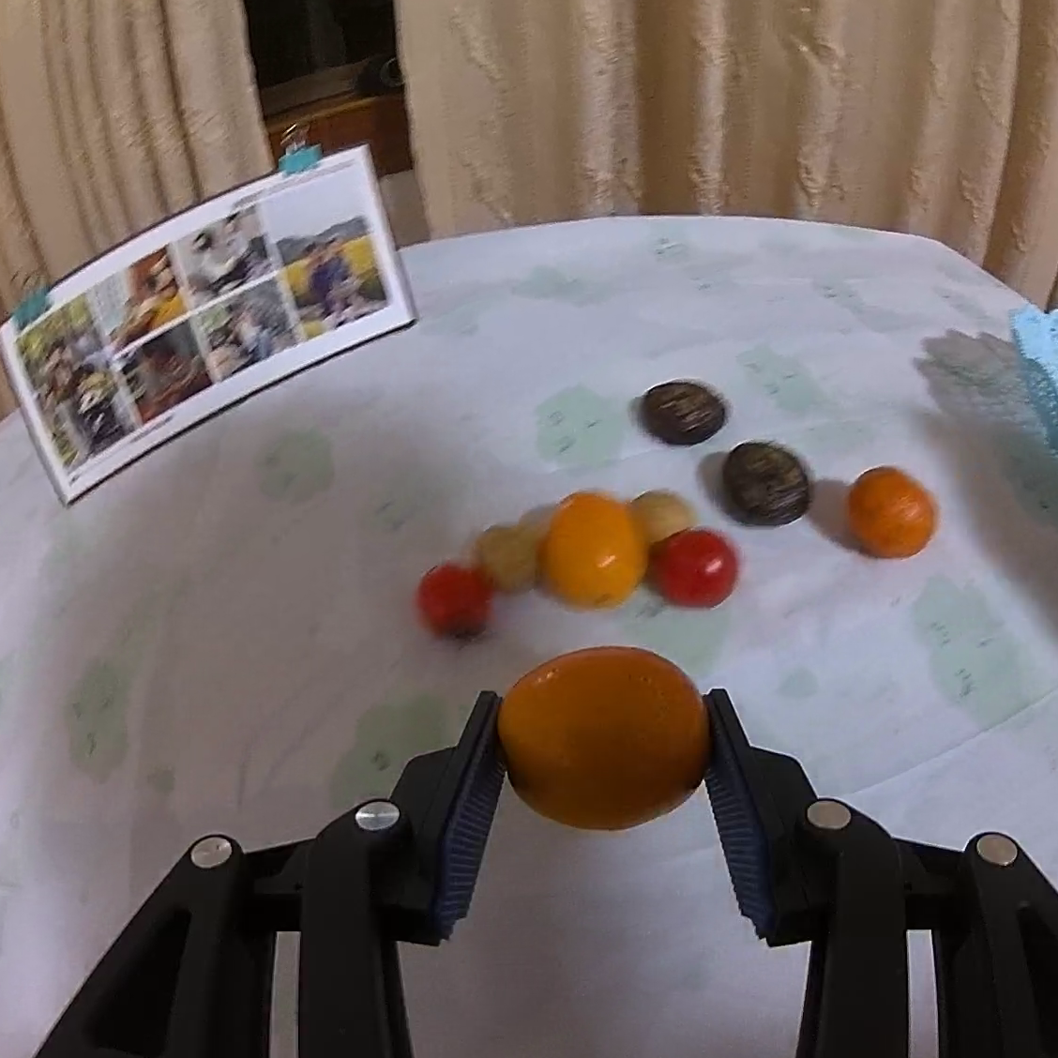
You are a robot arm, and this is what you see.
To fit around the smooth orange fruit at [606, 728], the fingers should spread 1.5 in.
